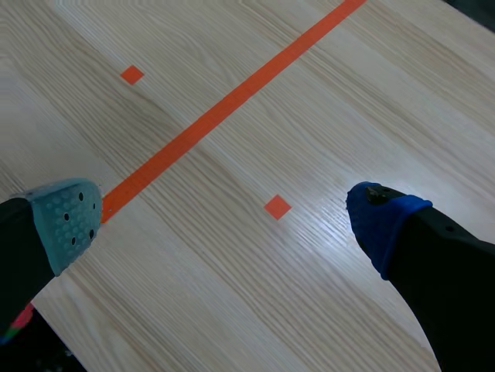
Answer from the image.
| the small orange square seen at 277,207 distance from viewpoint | 0.300 meters |
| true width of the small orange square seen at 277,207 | 0.019 meters |
